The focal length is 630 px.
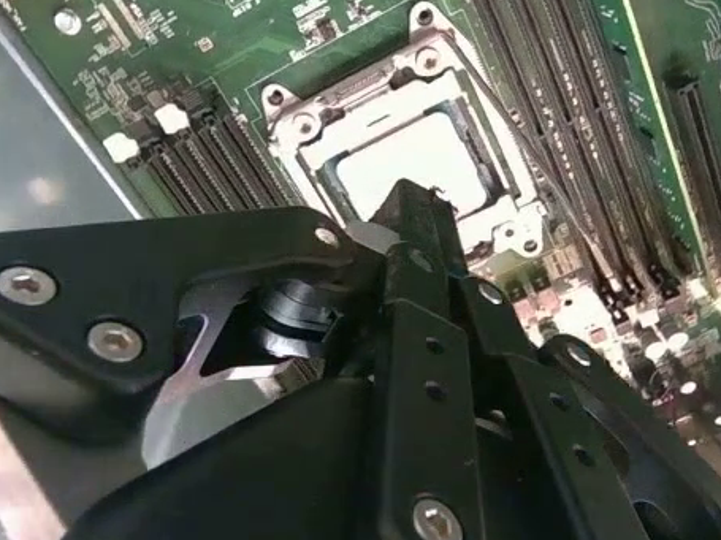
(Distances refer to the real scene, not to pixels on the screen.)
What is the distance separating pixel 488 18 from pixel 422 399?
15.8 cm

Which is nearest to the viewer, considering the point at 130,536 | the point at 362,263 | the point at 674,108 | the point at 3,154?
the point at 130,536

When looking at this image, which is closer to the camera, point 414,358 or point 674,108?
point 414,358

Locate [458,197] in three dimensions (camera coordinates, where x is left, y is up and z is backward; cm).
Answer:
(-3.5, 2.6, -22.3)

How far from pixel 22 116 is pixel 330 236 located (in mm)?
132

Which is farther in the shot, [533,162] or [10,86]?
[533,162]

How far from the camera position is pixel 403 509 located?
0.064m

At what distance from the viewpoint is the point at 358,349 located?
0.360 ft

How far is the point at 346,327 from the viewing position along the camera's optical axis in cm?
11.5

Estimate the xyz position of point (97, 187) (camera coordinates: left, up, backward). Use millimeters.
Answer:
(90, 28, -215)

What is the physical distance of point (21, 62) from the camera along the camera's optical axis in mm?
202

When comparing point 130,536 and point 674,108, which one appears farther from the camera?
point 674,108

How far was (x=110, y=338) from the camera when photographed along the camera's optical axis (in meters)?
0.072

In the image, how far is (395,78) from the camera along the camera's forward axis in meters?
0.207

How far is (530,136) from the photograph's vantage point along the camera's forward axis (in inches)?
8.67

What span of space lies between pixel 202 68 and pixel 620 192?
0.154 m

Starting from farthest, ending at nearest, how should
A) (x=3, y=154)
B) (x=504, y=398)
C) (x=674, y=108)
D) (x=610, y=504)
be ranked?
(x=674, y=108), (x=3, y=154), (x=504, y=398), (x=610, y=504)

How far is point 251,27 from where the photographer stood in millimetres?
203

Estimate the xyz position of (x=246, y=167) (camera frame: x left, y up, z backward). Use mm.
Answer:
(40, 37, -223)

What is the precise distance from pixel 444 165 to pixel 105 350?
0.164 meters

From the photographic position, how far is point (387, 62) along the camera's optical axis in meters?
0.203

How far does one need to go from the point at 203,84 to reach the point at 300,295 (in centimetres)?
13.0
